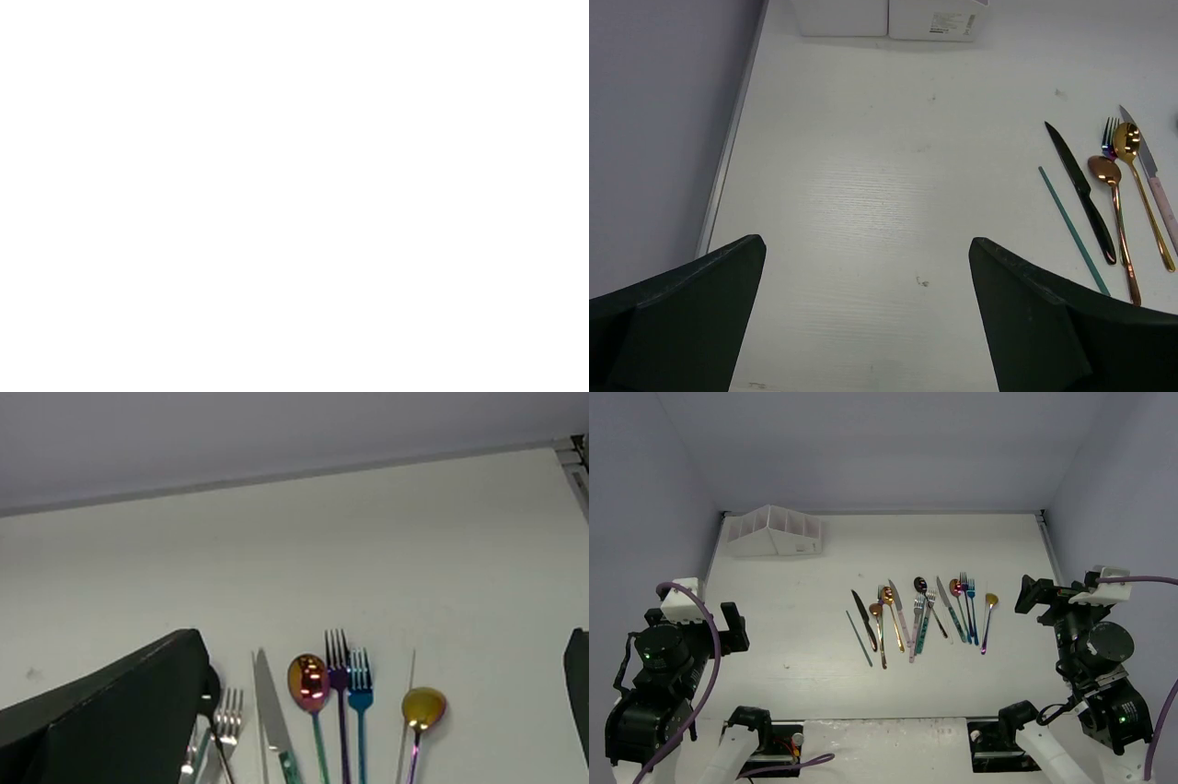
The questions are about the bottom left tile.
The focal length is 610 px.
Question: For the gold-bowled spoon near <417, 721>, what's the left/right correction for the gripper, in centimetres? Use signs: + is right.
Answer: 3.1

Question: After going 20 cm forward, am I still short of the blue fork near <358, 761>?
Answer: No.

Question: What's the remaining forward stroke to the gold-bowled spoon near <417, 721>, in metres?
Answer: 0.159

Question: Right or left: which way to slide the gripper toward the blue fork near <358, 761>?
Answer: left

